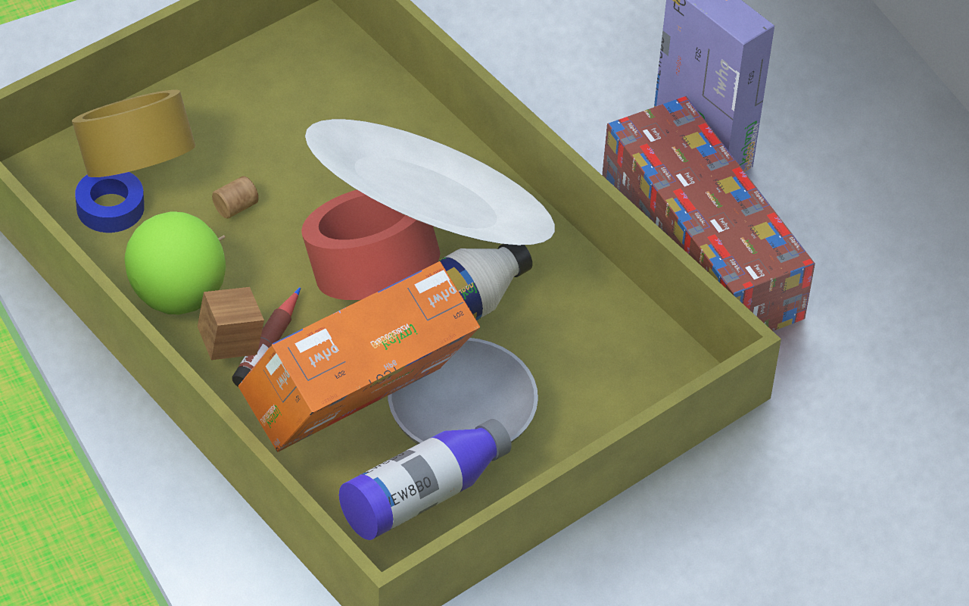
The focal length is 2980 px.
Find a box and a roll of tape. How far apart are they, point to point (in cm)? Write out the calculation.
Box: at (718, 67), depth ≈ 248.7 cm
Roll of tape: at (133, 133), depth ≈ 245.8 cm
Difference across the image ≈ 48.8 cm
Depth difference = 248.7 - 245.8 = 2.9 cm
Straight-line distance = sqrt(difference across the image^2 + depth difference^2) = sqrt(48.8^2 + 2.9^2) = 48.9 cm
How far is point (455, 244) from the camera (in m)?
2.510
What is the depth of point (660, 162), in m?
2.487
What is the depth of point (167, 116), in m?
2.471
